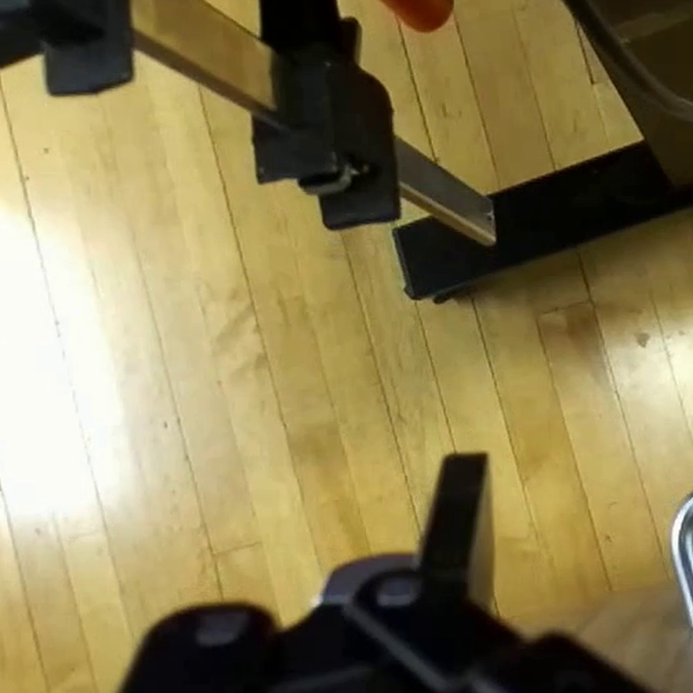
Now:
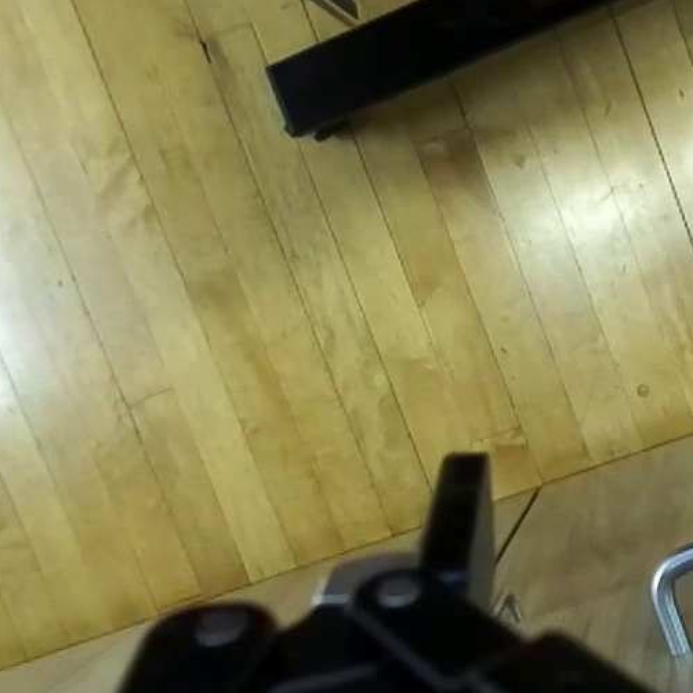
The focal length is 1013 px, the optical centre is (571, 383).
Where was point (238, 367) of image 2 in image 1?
[329, 528]
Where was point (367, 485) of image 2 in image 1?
hidden
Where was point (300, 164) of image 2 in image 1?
[416, 325]
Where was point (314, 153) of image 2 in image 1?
[431, 315]
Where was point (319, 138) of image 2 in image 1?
[438, 301]
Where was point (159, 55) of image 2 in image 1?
[290, 208]
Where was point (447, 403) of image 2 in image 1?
[543, 589]
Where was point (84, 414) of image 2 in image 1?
[170, 561]
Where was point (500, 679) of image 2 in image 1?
on the gripper
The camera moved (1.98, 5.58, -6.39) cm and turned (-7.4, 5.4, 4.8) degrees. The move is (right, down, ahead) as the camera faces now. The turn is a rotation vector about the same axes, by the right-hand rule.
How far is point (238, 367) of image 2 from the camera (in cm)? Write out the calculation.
In image 1: (329, 528)
Lens distortion: small
Without the rotation = (329, 528) rotated by (7.4, -5.4, -4.8) degrees = (237, 422)
Parallax in y = 422 - 367 = 55 px
Pixels from centre = 422 - 383 = 39 px
Depth = (focal length * move down - pixels from centre * move ahead) / parallax = (1013 * 5.58 - 39 * (-6.39)) / 55 = (5652.54 - (-249.21)) / 55 = 5901.75 / 55 = 107.3 cm
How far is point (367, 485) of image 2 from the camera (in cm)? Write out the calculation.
In image 1: hidden, so can't triangulate
Depth by eye ~ 107.3 cm
